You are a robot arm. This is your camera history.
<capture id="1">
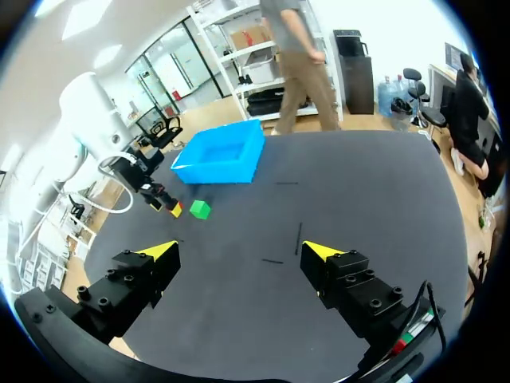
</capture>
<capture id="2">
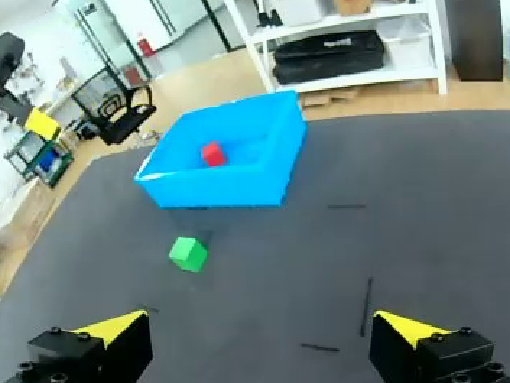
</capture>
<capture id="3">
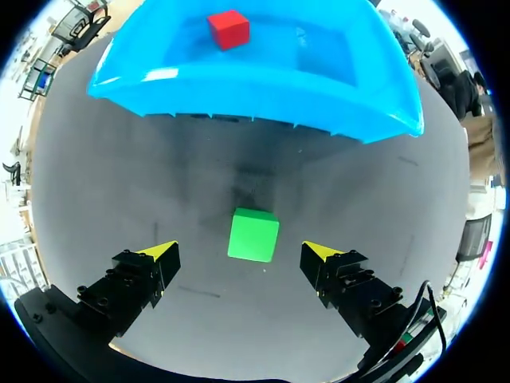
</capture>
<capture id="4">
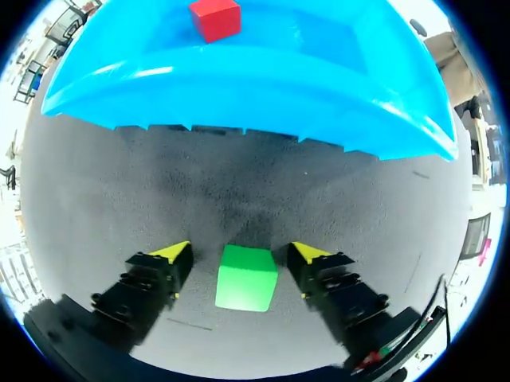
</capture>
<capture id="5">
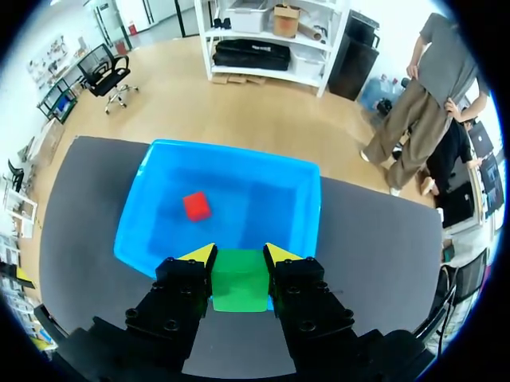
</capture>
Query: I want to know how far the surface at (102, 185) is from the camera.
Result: Roughly 26.8 cm
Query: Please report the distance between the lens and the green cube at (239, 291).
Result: Roughly 8.5 cm
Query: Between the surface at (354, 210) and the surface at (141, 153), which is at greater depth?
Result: The surface at (141, 153)
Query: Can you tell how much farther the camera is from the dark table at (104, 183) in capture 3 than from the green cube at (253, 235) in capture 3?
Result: Roughly 3.7 cm
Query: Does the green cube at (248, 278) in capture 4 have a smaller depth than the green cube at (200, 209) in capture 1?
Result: Yes
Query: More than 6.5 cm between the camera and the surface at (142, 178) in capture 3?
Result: Yes
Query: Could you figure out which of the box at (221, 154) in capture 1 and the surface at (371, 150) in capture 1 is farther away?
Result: The box at (221, 154) in capture 1
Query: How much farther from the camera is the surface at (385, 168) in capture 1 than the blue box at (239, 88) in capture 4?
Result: 21.9 cm
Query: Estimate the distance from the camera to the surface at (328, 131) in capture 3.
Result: Roughly 12.6 cm
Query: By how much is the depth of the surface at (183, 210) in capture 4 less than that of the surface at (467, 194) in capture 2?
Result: 17.4 cm
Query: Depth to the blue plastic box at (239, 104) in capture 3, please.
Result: Roughly 10.2 cm
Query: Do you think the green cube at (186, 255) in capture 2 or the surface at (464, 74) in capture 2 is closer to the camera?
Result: The green cube at (186, 255) in capture 2
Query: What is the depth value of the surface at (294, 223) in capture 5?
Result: Roughly 22.8 cm
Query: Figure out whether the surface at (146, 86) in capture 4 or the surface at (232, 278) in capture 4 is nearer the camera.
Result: The surface at (146, 86) in capture 4
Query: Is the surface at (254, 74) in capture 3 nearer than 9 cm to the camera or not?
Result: Yes
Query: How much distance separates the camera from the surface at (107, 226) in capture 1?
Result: Roughly 53.6 cm
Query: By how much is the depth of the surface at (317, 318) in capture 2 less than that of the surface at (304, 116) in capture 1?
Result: 150.4 cm
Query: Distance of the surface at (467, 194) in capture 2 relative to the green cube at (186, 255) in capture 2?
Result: Roughly 33.0 cm
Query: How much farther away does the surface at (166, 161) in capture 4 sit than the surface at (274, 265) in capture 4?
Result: Roughly 2.1 cm
